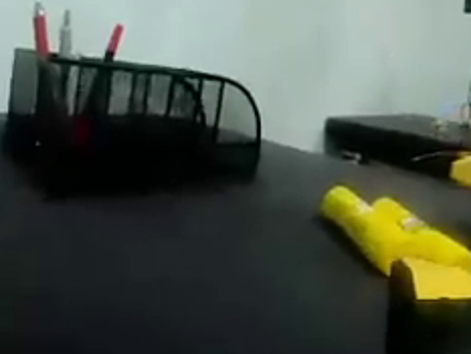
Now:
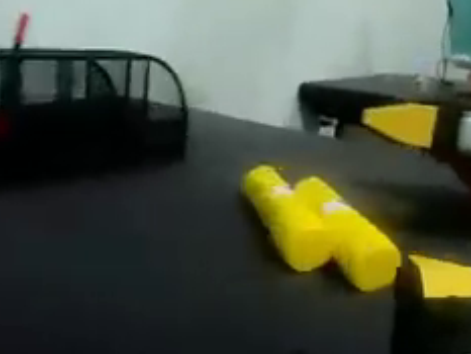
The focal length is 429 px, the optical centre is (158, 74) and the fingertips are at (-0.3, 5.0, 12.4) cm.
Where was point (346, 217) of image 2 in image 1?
[426, 233]
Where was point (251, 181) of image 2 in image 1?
[332, 200]
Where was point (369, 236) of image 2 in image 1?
[452, 247]
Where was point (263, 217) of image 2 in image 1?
[352, 232]
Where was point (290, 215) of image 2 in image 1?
[379, 230]
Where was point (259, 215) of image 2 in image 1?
[346, 231]
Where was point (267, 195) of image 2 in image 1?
[352, 213]
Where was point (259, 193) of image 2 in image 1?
[343, 211]
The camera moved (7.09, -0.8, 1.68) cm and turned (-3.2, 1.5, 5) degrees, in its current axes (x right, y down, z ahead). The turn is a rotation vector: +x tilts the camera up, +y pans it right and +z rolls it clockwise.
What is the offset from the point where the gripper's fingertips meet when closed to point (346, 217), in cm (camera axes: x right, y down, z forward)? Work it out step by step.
Same point in image 1: (426, 233)
Lens distortion: too large to triangulate
Depth by eye ≈ 22.7 cm
Right of the camera ≈ 11.2 cm
Down from the camera ≈ 8.5 cm
From the fingertips = (right, down, depth) − fingertips = (11.2, 8.5, 22.7) − (-0.3, 5.0, 12.4) = (11.5, 3.5, 10.3) cm
Between the fingers? no
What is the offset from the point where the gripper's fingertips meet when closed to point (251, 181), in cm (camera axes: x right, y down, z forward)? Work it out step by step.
Same point in image 1: (332, 200)
Lens distortion: too large to triangulate
Depth by eye ≈ 30.6 cm
Right of the camera ≈ 6.9 cm
Down from the camera ≈ 7.9 cm
From the fingertips = (right, down, depth) − fingertips = (6.9, 7.9, 30.6) − (-0.3, 5.0, 12.4) = (7.2, 2.9, 18.2) cm
Between the fingers? no
